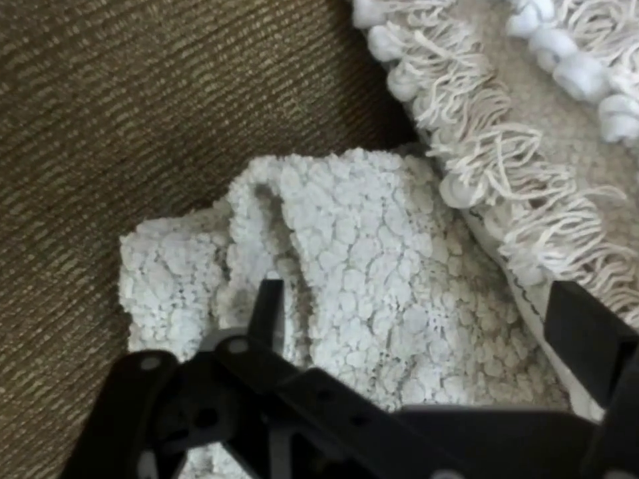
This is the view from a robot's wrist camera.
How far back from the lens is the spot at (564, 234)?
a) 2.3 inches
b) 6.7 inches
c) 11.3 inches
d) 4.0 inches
b)
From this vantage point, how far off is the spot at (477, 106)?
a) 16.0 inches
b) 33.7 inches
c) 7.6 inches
c)
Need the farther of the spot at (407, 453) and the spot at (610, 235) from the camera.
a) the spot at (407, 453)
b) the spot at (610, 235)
b)
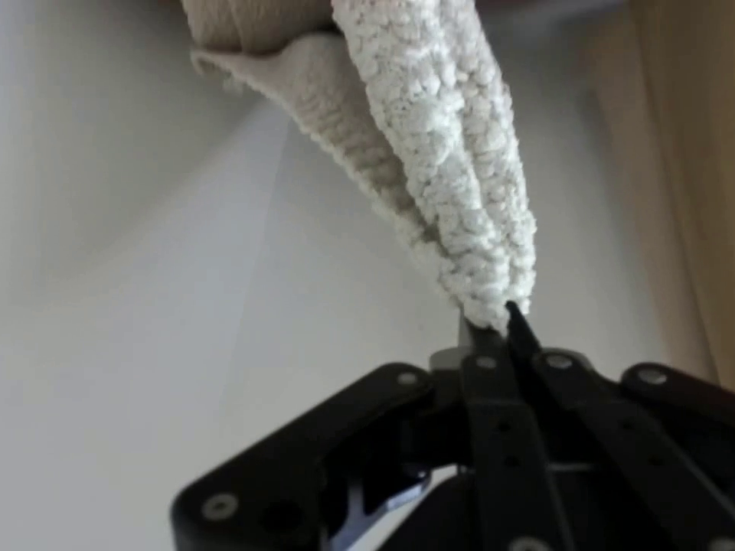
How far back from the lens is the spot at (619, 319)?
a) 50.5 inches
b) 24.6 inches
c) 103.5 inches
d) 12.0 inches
b)
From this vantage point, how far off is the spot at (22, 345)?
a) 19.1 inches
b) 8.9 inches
a)
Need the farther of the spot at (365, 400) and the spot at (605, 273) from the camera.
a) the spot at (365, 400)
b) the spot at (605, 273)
b)
